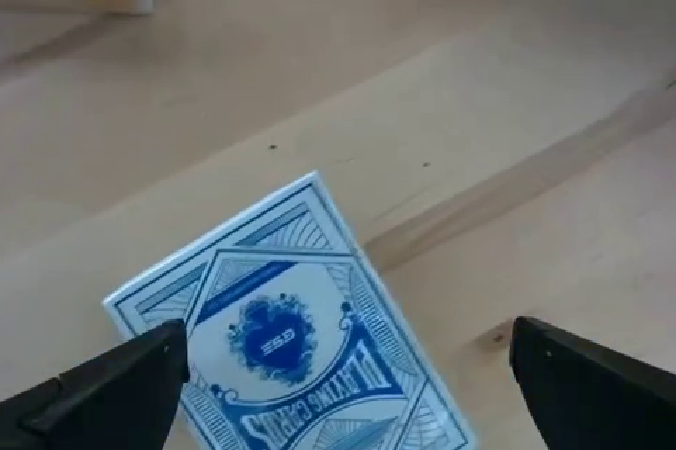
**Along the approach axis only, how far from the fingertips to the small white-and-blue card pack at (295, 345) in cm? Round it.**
1 cm.

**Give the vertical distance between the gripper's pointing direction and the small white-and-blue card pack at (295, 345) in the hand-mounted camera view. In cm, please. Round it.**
Down 1 cm.

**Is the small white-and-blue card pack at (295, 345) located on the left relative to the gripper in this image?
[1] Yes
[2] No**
[1]

